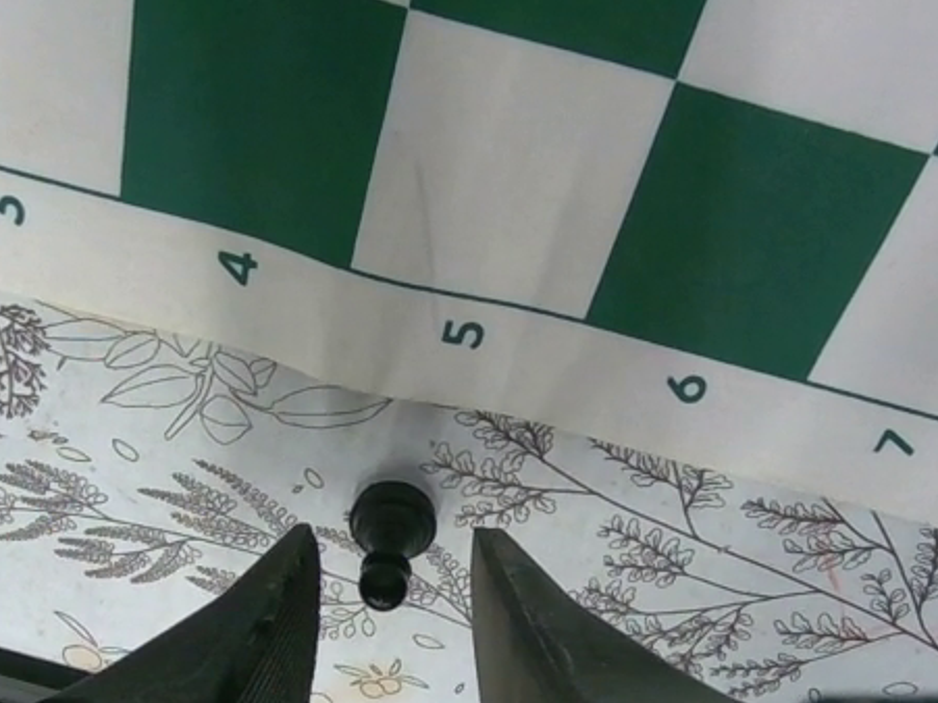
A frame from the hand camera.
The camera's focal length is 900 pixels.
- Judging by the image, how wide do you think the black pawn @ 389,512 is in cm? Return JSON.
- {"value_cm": 1.2}
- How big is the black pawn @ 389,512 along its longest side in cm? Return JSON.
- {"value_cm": 2.1}
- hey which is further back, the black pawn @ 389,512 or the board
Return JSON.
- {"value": "black pawn"}
